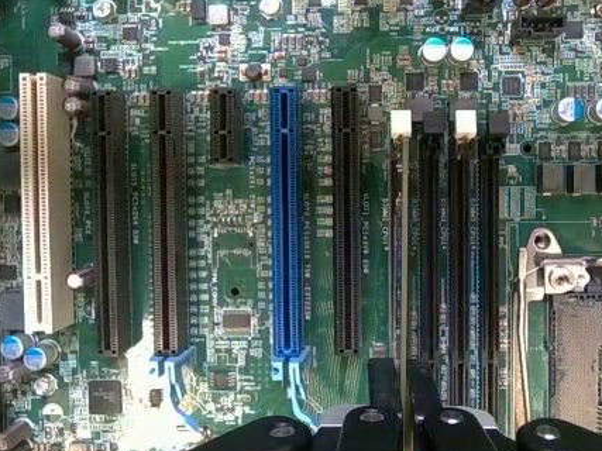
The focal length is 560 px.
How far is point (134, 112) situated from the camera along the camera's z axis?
20.0 cm

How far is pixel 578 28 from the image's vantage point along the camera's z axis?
179 mm

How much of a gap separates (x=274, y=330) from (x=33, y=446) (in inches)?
3.89

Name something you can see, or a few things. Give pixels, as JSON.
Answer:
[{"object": "ram", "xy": [403, 286]}]

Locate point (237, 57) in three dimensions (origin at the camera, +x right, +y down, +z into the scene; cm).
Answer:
(-2.2, -5.9, 19.5)

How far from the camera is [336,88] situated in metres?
0.18

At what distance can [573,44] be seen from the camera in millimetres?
181

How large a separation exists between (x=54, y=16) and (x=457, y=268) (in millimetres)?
166

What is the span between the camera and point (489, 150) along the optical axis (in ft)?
0.57

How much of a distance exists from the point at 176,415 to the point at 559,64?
0.597 feet

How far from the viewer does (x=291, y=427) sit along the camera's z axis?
0.336ft

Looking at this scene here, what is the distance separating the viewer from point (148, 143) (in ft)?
0.66

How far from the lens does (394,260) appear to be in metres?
0.19

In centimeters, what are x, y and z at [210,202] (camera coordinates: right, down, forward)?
(-3.1, -0.8, 19.9)

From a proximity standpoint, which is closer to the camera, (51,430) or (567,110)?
(567,110)

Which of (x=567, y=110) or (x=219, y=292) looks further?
(x=219, y=292)

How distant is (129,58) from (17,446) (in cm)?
14.0
